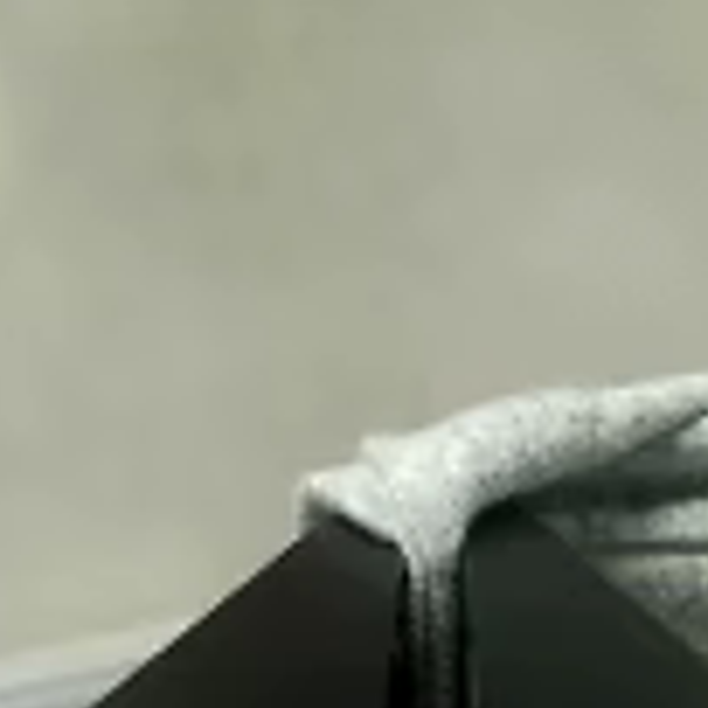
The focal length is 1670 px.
In camera coordinates, the spot at pixel (x=621, y=600) has a depth of 13 centimeters.
The photo places the spot at pixel (x=579, y=704) at a depth of 11 centimeters.
Measured from the camera, the spot at pixel (x=642, y=655) is 12 centimeters away.
The range from the camera to the spot at pixel (x=586, y=662) is 12 centimeters.
Relative to the camera, the spot at pixel (x=607, y=593) sits at a depth of 13 centimeters.
